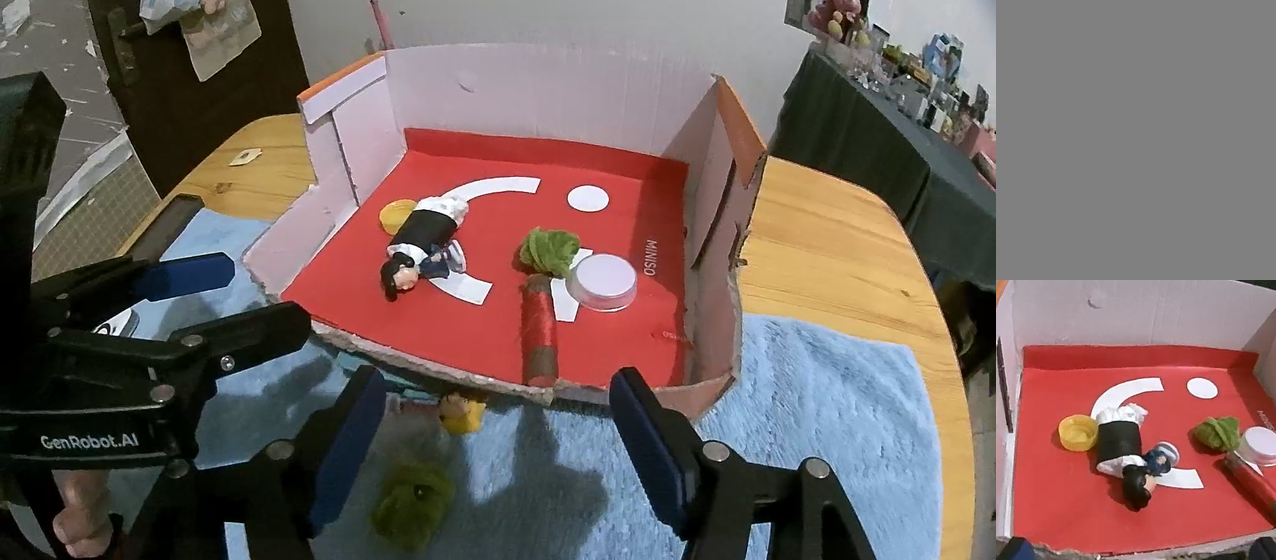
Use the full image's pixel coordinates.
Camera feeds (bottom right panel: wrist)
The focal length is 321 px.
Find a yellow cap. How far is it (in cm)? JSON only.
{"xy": [1079, 432], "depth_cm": 24.4}
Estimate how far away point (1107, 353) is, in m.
0.305
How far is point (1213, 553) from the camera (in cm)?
15.5
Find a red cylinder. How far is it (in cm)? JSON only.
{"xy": [1255, 484], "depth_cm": 22.6}
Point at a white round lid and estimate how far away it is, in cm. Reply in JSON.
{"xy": [1263, 446], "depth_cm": 25.6}
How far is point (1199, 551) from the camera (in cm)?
16.1
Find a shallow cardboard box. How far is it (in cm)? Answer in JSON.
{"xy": [1140, 313], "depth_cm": 28.6}
